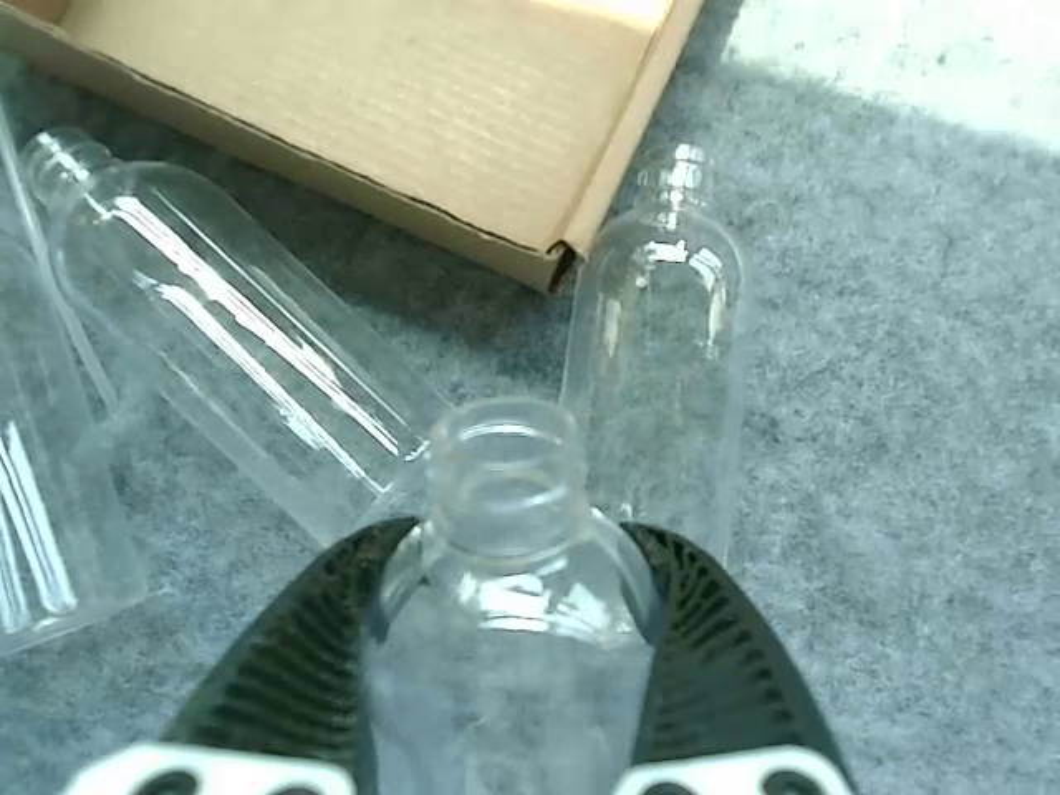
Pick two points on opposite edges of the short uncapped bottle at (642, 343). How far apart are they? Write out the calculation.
Real span ≈ 4.6 cm
Edges: (568, 335), (742, 354)
Apparent span = √((742 - 568)² + (354 - 335)²) = 175 px
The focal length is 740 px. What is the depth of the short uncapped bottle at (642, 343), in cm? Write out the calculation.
Distance = focal length · real span / apparent span = 740 · 4.6 / 175 = 19.5 cm
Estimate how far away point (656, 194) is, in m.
0.199
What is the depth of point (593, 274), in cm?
19.6
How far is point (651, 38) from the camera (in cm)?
20.2
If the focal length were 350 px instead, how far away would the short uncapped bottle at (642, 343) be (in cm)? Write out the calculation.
Distance = focal length · real span / apparent span = 350 · 4.6 / 175 = 9.2 cm
